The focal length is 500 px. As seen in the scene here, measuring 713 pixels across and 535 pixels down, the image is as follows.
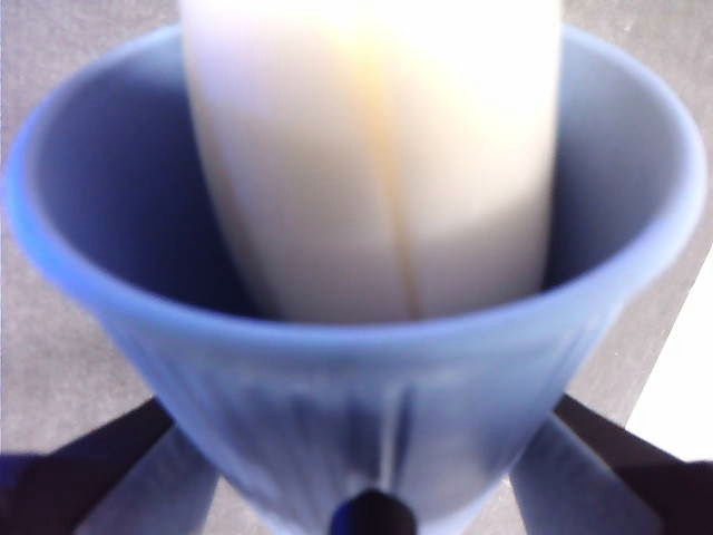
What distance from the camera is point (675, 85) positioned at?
16.08 inches

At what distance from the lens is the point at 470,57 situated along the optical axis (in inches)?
3.71

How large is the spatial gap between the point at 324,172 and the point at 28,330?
5.50 inches

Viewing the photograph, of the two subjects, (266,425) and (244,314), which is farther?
(244,314)

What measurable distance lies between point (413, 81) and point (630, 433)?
0.249 feet

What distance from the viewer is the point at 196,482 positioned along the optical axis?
0.323ft

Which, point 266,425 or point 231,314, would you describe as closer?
point 266,425

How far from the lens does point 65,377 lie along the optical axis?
19.3 centimetres

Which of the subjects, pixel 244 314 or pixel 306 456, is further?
pixel 244 314

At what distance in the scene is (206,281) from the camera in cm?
10.8

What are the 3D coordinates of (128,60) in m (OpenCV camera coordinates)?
(-0.038, -0.033, 0.081)

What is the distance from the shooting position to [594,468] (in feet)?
0.266

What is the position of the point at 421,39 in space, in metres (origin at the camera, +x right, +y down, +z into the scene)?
(0.010, -0.042, 0.094)

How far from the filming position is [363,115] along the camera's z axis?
100mm

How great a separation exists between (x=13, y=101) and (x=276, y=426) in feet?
0.476

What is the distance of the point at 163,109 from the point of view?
0.293ft

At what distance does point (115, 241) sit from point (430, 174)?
0.060 meters
